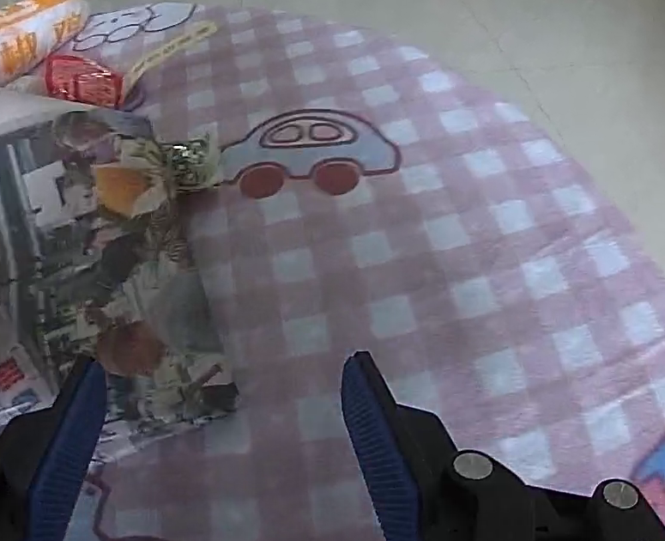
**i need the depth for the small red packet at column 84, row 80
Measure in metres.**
0.195 m

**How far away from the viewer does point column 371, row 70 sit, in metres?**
0.210 m

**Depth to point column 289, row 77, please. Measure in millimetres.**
211 mm

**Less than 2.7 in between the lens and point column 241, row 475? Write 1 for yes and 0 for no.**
0

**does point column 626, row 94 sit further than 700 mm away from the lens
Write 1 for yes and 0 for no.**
1

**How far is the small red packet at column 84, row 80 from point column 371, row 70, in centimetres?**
12.1 cm

